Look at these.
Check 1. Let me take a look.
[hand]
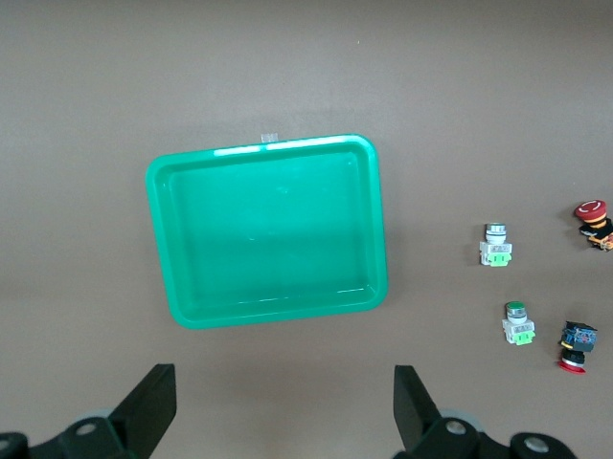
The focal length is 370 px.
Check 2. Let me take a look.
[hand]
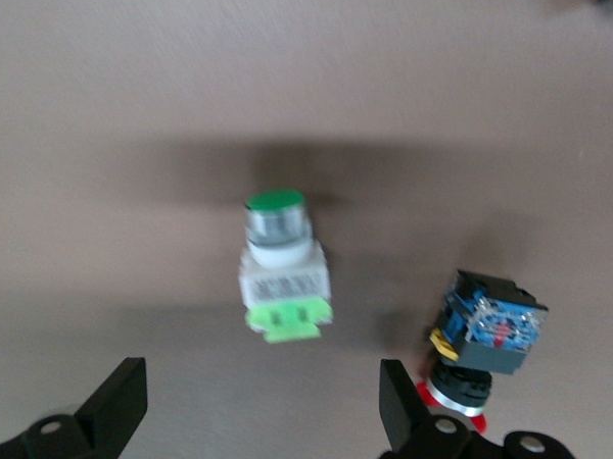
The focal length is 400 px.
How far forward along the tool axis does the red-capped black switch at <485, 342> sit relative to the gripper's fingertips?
0.019 m.

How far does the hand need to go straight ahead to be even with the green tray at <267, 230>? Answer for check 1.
0.409 m.

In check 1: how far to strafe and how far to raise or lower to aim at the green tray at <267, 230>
Left 0.054 m, then up 0.032 m.

